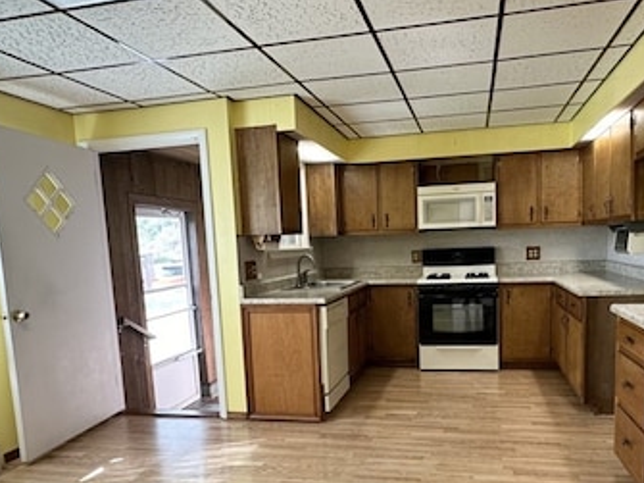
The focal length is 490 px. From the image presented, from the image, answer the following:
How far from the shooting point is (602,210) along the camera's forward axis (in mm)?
3743

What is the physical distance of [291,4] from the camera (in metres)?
2.31

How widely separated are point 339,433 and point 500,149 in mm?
3062

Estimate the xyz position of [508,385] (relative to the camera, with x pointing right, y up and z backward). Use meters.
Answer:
(1.65, -1.28, -3.98)

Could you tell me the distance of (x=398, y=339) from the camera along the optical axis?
488 cm

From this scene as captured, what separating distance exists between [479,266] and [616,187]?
5.89 ft

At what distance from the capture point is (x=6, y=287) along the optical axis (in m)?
3.08

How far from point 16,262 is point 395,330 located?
320cm

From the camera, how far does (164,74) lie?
322 cm

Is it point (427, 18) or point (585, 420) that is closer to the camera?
point (427, 18)

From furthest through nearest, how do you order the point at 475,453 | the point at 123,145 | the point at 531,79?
1. the point at 123,145
2. the point at 531,79
3. the point at 475,453

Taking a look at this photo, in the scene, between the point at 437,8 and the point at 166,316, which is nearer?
the point at 437,8

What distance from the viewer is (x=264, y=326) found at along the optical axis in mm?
3660

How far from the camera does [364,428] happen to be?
130 inches

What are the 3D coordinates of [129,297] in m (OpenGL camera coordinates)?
(-1.61, -0.52, -4.35)

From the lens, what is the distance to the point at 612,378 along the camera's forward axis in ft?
10.5

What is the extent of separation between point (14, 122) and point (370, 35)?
2.52 meters

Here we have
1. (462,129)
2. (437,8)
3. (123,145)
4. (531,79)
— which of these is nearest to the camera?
(437,8)

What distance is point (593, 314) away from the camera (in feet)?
10.7

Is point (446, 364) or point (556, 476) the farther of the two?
point (446, 364)

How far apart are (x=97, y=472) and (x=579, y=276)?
4.15m

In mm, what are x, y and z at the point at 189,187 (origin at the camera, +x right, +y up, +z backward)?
(-1360, 515, -5485)

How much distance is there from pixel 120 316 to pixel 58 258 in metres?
0.89
